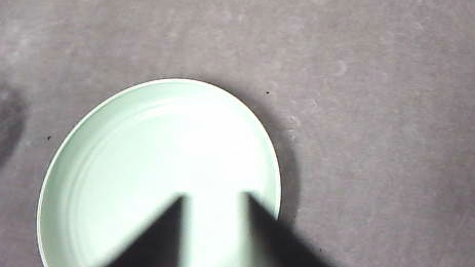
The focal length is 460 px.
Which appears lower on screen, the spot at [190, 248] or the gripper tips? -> The spot at [190, 248]
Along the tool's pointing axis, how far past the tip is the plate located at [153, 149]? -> 258 millimeters
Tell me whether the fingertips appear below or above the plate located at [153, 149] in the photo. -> Below
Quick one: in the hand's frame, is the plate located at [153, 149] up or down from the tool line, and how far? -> 119 millimeters down
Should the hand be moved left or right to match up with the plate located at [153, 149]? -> Left
